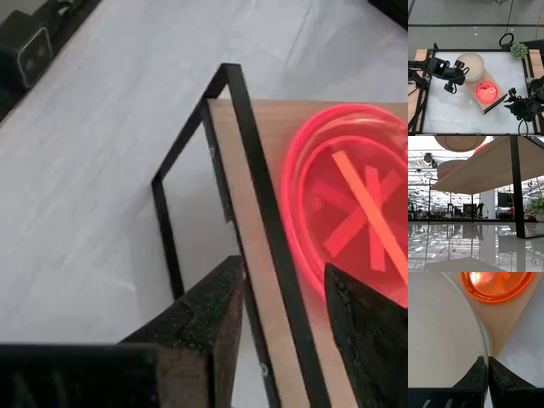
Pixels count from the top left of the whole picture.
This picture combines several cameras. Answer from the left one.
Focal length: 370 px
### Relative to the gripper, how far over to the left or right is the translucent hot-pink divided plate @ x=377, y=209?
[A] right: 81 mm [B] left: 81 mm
[A]

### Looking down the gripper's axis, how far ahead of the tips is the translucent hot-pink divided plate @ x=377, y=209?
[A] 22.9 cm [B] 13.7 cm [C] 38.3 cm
[B]

